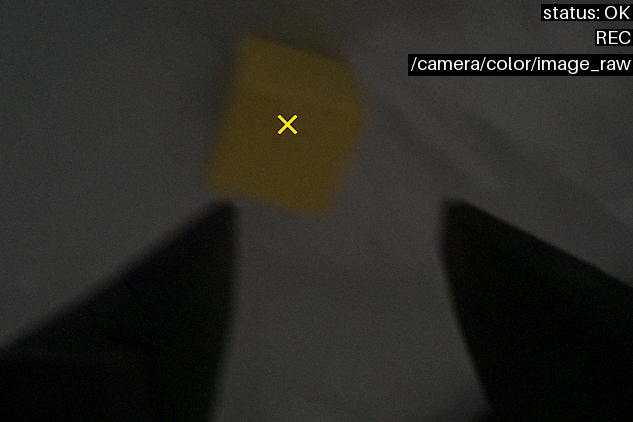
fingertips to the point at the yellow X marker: 0.026 m
